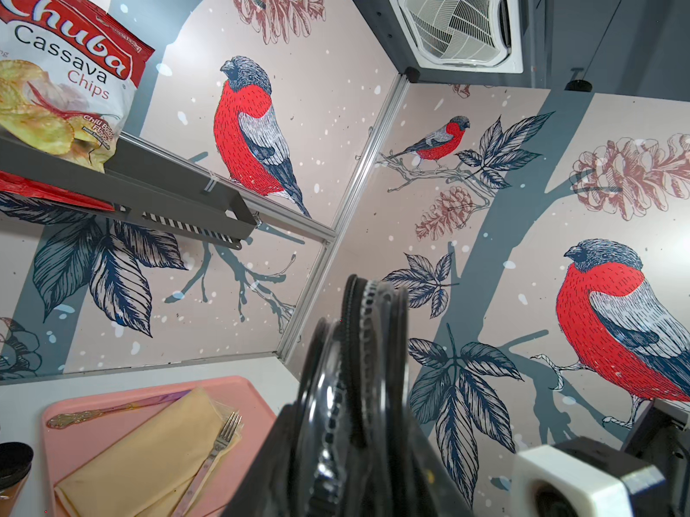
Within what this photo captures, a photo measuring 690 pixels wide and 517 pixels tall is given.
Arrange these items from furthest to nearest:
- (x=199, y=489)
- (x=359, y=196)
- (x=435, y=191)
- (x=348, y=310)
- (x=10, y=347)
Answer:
1. (x=359, y=196)
2. (x=435, y=191)
3. (x=10, y=347)
4. (x=199, y=489)
5. (x=348, y=310)

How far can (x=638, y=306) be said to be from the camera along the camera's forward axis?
0.55 m

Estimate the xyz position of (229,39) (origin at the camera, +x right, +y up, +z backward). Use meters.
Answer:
(-0.226, 0.402, -0.561)

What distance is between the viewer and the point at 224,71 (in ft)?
1.89

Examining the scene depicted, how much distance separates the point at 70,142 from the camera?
0.33m

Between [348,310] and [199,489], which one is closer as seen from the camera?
[348,310]

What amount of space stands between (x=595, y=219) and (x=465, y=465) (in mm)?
576

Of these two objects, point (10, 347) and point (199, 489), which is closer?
point (199, 489)

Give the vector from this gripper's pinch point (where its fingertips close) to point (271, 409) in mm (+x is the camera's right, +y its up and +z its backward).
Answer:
(-175, -291, -608)

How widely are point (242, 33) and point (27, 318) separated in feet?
2.04

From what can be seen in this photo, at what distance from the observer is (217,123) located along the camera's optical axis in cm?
60.3

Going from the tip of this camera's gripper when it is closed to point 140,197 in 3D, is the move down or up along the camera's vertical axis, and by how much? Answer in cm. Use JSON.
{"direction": "up", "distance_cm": 12.9}

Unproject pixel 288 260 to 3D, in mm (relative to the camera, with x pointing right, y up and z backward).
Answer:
(-174, -4, -894)

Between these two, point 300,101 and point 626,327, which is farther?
point 300,101

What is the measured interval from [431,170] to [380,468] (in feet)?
2.75

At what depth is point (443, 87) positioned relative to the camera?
84.3 centimetres

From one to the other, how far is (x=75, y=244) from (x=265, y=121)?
432 mm

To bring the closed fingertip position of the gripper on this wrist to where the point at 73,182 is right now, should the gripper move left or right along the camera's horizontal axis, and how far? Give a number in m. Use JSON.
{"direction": "left", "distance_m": 0.326}

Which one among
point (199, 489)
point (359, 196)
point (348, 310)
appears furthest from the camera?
point (359, 196)

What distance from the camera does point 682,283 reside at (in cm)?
52.4

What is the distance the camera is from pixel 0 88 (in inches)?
12.27

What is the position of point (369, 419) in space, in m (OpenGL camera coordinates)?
(0.006, -0.035, -0.069)

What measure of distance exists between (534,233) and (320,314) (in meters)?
0.64

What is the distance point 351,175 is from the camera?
952mm

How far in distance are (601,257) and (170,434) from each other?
0.87 metres

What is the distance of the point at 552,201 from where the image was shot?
2.126 feet

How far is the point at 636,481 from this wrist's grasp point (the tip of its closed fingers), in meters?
0.11
